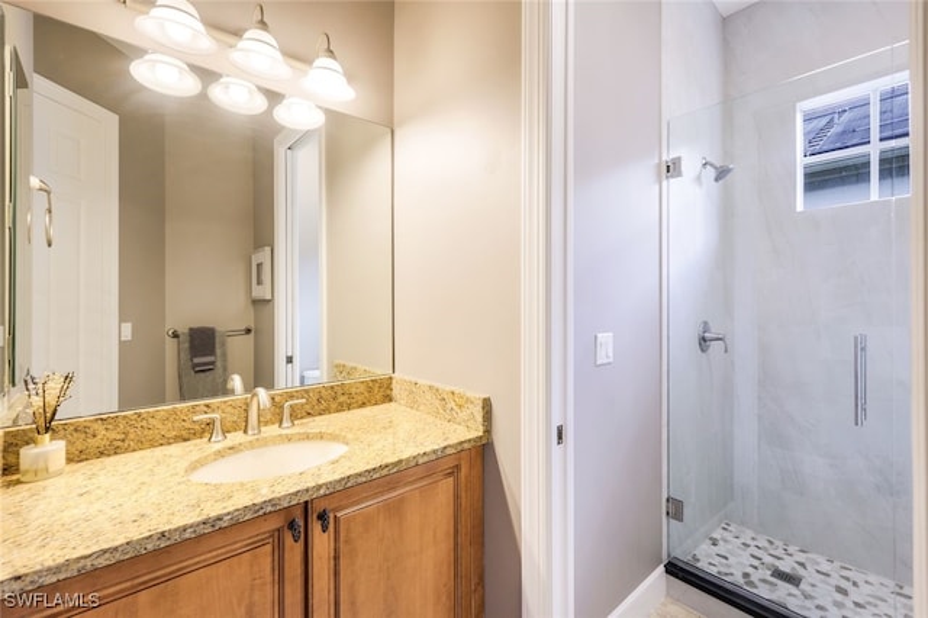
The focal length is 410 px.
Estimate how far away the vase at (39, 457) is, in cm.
90.9
